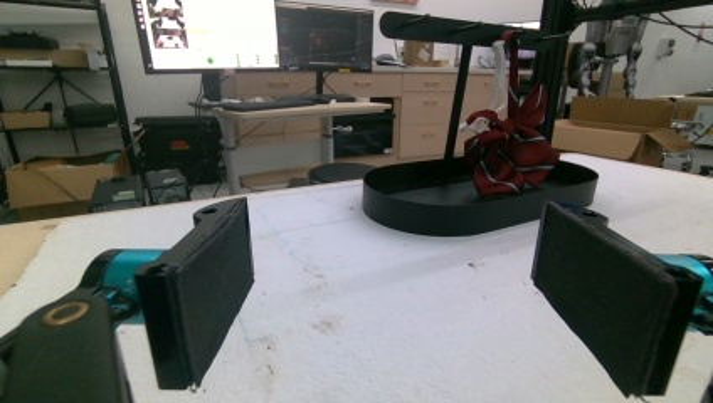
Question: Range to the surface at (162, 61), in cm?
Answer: 150 cm

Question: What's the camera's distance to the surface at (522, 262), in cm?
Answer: 29 cm

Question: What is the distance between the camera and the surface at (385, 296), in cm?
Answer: 24 cm

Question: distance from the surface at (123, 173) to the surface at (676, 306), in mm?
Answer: 2737 mm

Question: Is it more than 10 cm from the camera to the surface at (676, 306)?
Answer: no

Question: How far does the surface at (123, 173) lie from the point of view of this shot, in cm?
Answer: 231 cm

